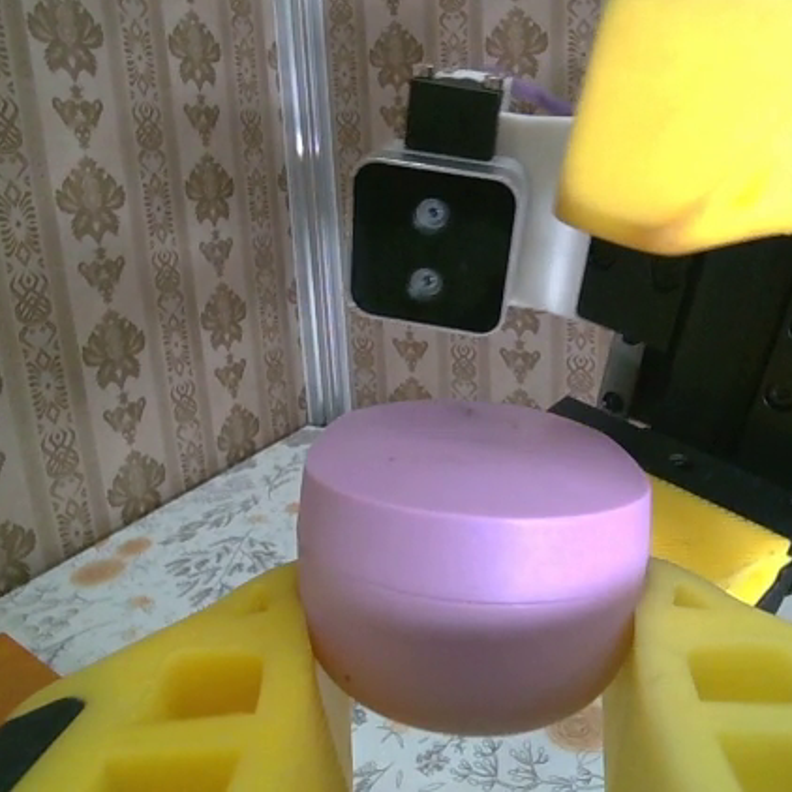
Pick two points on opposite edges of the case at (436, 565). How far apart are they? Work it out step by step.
Actual size ≈ 3.6 cm
Opposite edges: (299, 556), (645, 581)
Size in pixels = √((645 - 299)² + (581 - 556)²) = 347 px
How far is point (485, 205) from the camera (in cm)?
16.9
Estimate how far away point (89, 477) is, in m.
0.649
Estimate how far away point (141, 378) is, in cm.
69.6
